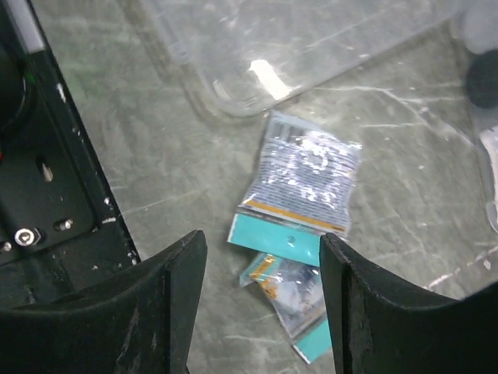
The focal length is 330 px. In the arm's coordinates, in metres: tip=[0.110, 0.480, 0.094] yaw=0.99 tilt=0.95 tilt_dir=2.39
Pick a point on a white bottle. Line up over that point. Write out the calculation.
White bottle: at (493, 23)
Spot straight below the gripper: (246, 229)
Offset right in the picture ≈ 0.192 m
Offset up in the picture ≈ 0.161 m
Picture right, in the arm's axes = (cos(yaw), sin(yaw)) = (cos(0.99), sin(0.99)) = (0.549, 0.836)
Picture up, in the arm's axes = (-sin(yaw), cos(yaw)) = (-0.836, 0.549)
Move = offset right · picture right + offset up · picture up = 0.192 · (0.549, 0.836) + 0.161 · (-0.836, 0.549) = (-0.029, 0.249) m
Goal = tip + move = (0.110, 0.480) + (-0.029, 0.249) = (0.081, 0.729) m
Distance to move = √((-0.029)² + 0.249²) = 0.251 m
Already lined up (within 0.02 m)? 0.251 ≥ 0.02, so no
